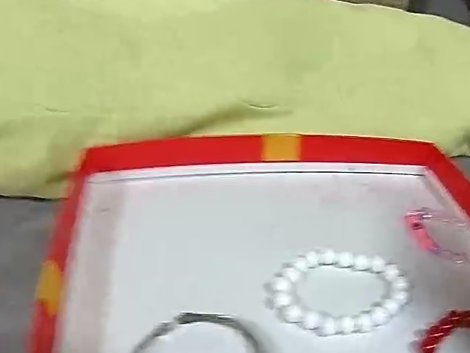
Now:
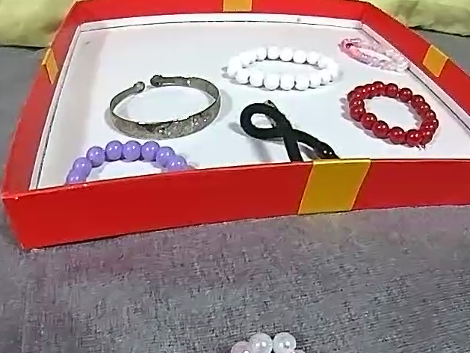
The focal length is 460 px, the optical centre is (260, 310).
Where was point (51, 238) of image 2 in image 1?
out of view
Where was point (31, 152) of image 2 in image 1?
out of view
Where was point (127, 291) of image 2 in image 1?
out of view
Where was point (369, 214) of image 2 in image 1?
out of view
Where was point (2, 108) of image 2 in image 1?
[1, 325]
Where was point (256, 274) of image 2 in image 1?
out of view
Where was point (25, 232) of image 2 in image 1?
out of view
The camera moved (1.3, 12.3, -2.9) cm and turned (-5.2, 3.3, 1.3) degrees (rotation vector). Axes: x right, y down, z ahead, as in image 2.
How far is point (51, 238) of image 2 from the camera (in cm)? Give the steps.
Match in image 1: out of view, so can't triangulate
Depth ~ 17.3 cm
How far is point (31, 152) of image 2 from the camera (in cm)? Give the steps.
Match in image 1: out of view, so can't triangulate
Depth ~ 19.4 cm
